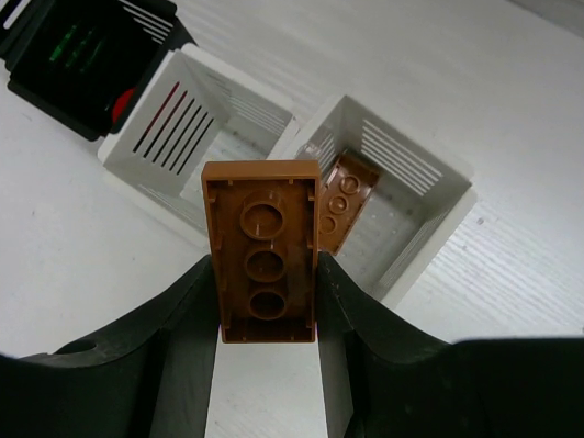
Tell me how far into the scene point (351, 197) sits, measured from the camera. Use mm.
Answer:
303 millimeters or so.
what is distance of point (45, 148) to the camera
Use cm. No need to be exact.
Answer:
Roughly 35 centimeters.
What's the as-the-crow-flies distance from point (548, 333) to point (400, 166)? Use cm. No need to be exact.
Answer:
The distance is about 15 centimeters.
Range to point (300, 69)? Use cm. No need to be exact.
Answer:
33 centimeters or so.
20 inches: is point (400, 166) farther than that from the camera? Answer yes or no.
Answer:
no
